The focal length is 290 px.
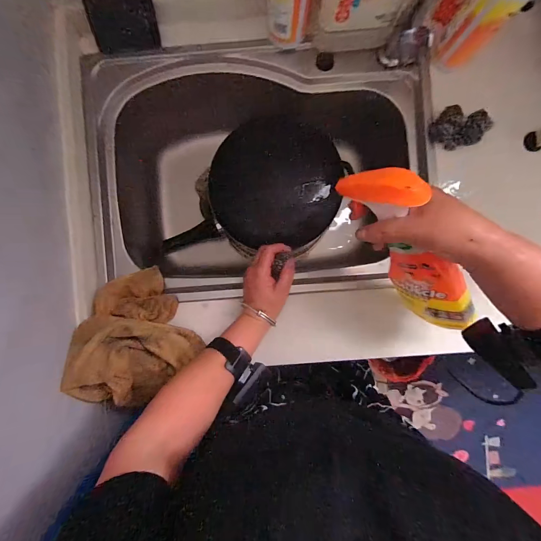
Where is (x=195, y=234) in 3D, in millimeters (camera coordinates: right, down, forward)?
(-174, -79, 646)

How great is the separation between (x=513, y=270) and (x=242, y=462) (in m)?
0.374

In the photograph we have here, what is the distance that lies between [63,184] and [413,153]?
0.566 metres

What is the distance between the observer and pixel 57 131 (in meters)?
0.425

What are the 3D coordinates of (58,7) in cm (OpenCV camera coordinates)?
(-32.8, -40.1, 44.3)

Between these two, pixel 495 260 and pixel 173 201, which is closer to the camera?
pixel 495 260

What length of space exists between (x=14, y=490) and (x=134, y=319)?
23.3cm

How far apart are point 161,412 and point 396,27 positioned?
0.626 m

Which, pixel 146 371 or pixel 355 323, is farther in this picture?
pixel 355 323

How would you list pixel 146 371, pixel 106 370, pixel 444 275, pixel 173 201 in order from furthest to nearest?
1. pixel 173 201
2. pixel 146 371
3. pixel 106 370
4. pixel 444 275

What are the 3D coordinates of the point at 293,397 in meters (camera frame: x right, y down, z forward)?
(0.035, 0.212, 0.473)

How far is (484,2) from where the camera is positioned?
0.427 m

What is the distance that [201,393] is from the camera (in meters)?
0.336

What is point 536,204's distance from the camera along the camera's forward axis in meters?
0.606

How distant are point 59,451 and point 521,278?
0.560m

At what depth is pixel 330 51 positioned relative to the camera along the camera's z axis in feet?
1.643

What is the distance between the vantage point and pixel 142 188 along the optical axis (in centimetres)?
56.8

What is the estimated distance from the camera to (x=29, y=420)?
324mm

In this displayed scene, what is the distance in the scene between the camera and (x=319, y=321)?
20.18 inches

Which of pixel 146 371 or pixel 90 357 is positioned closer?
pixel 90 357

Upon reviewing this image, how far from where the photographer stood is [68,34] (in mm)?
462

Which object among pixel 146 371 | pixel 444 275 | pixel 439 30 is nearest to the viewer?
pixel 444 275

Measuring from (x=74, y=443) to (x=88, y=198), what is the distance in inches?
14.93
